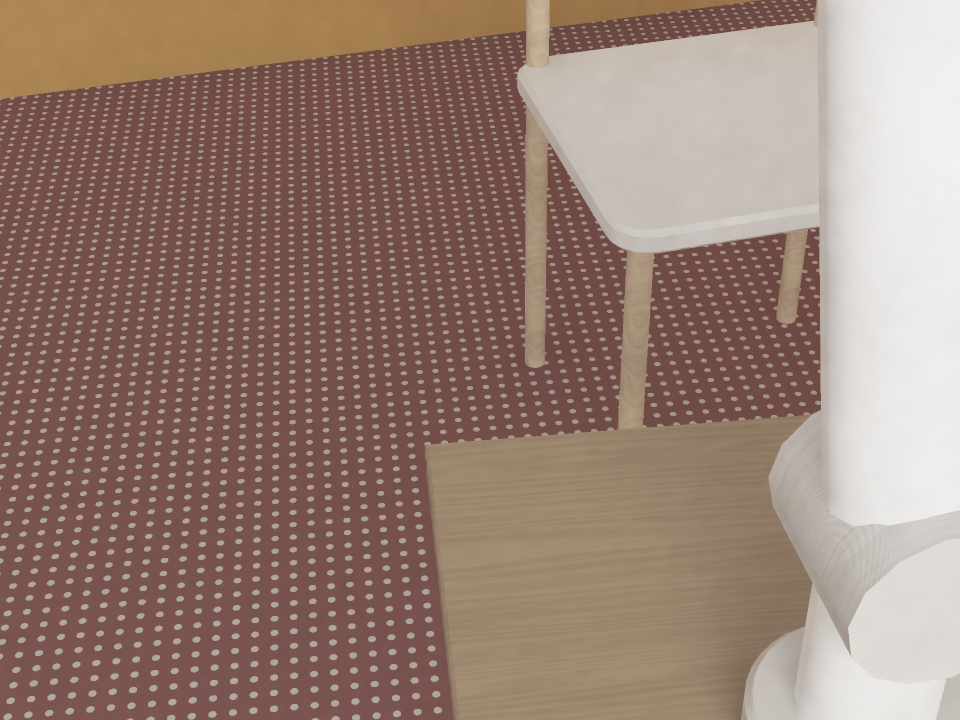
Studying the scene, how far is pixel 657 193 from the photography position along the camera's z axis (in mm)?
1607

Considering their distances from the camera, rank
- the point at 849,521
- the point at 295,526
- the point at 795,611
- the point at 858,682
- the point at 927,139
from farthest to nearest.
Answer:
the point at 295,526
the point at 795,611
the point at 858,682
the point at 849,521
the point at 927,139

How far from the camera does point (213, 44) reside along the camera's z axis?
2.828 meters

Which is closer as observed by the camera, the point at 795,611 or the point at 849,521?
the point at 849,521

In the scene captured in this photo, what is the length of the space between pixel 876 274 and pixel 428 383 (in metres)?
1.515

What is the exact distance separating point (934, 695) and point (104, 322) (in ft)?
5.473

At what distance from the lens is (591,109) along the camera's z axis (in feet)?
5.764

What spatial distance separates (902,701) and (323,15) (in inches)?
90.73

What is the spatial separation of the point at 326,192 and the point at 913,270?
1973 millimetres

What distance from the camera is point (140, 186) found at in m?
2.529

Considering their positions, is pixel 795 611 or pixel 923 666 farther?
pixel 795 611

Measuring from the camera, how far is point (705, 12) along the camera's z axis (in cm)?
303.2

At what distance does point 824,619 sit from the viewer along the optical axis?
75.2 cm

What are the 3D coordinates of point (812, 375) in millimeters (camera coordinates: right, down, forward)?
(460, 21, 2099)

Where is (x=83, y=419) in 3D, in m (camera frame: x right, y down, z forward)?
(-0.535, 0.080, 2.047)

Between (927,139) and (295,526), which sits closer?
(927,139)

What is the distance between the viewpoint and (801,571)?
36.97 inches

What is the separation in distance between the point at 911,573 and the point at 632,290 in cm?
94.0

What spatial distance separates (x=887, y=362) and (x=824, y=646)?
0.196 meters

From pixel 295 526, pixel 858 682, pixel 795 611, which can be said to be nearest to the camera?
pixel 858 682

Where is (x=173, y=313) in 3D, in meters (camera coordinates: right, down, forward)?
(-0.452, -0.069, 2.239)

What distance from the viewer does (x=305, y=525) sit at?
1877 millimetres

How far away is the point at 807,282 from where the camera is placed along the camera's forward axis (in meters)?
2.277
